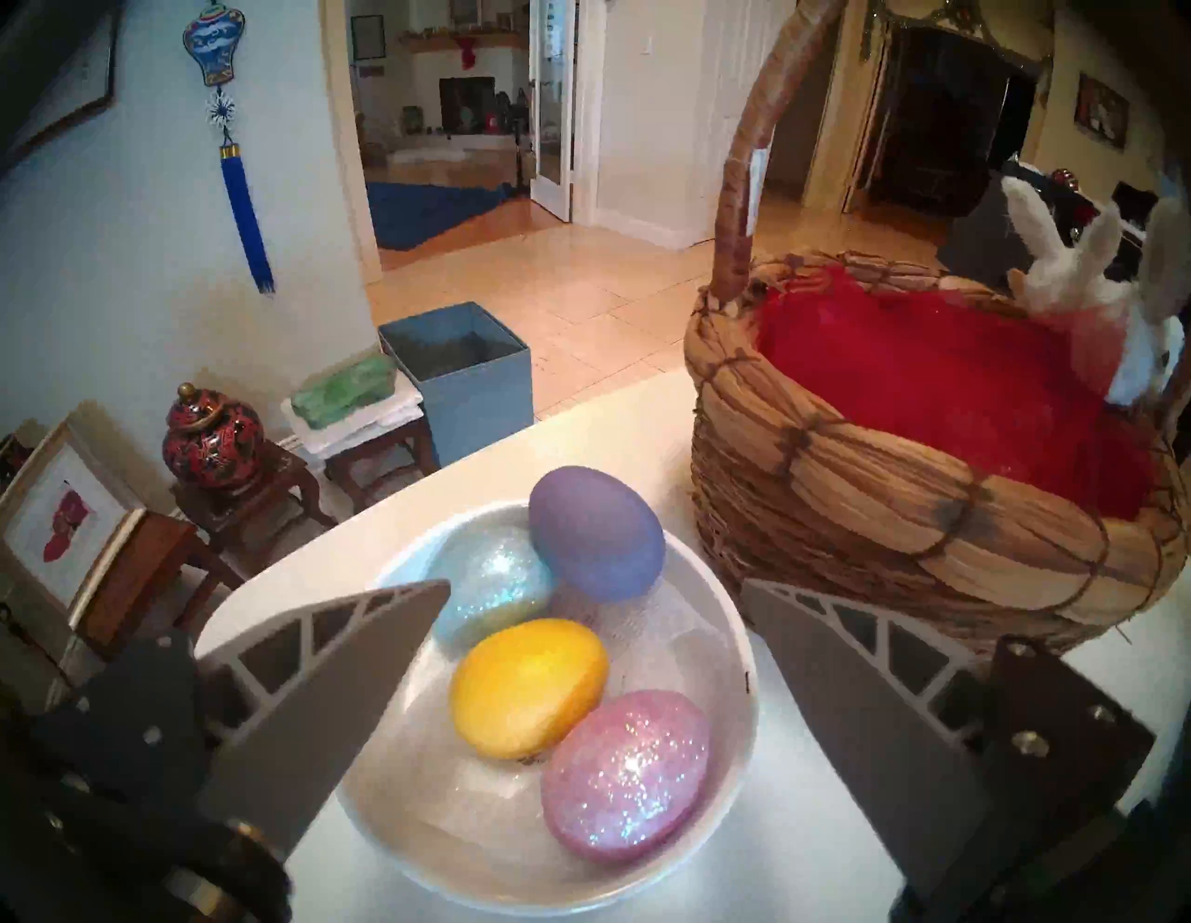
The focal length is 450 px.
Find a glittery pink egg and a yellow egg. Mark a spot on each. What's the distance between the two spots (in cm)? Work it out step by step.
Glittery pink egg: at (626, 773), depth: about 11.6 cm
Yellow egg: at (529, 687), depth: about 13.3 cm
Gap across the image: about 3.3 cm
Depth gap = 13.3 - 11.6 = 1.7 cm
Straight-line distance = sqrt(gap across the image^2 + depth gap^2) = sqrt(3.3^2 + 1.7^2) = 3.7 cm
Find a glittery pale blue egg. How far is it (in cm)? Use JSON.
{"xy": [490, 579], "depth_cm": 15.7}
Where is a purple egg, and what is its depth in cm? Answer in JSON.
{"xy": [596, 535], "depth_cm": 14.5}
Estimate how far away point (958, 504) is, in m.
0.101
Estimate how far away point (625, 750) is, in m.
0.120
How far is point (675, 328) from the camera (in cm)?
209.0
